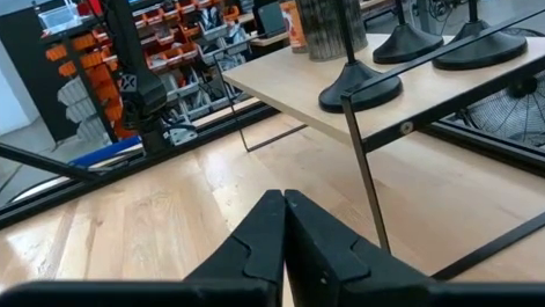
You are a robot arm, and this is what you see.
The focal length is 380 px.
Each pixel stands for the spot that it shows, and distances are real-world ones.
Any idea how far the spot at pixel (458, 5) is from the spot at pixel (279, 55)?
342.4 cm
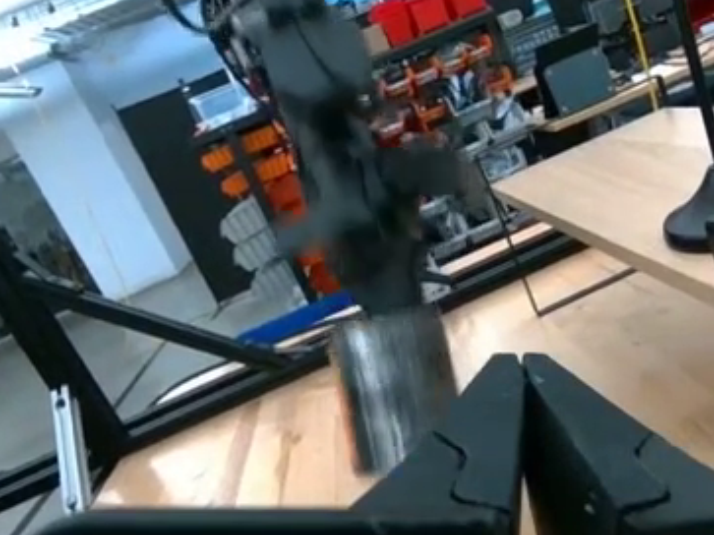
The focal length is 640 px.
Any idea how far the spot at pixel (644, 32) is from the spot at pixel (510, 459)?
325.3 cm
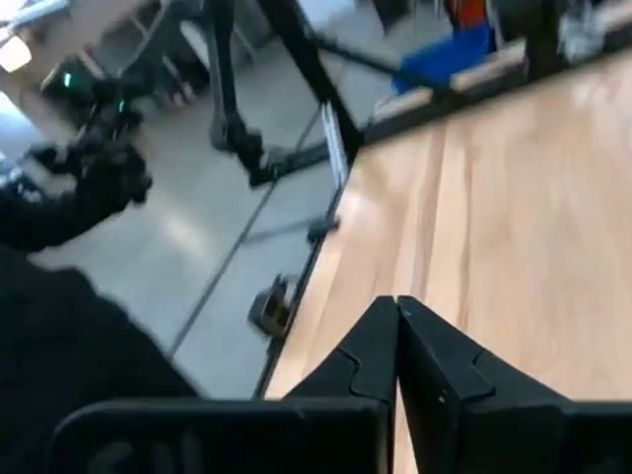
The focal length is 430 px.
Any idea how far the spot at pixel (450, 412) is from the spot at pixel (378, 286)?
46.2 cm
